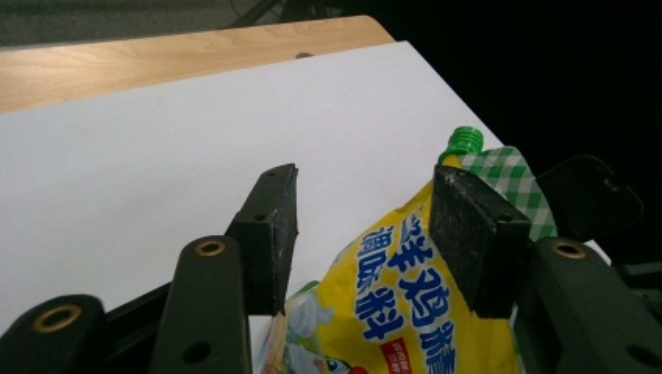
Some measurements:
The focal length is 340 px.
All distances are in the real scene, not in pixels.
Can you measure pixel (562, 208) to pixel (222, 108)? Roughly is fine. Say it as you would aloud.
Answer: thirty-four centimetres
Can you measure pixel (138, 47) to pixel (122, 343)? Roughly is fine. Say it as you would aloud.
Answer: thirty-eight centimetres
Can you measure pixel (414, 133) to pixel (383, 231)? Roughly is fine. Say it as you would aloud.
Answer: thirty-two centimetres
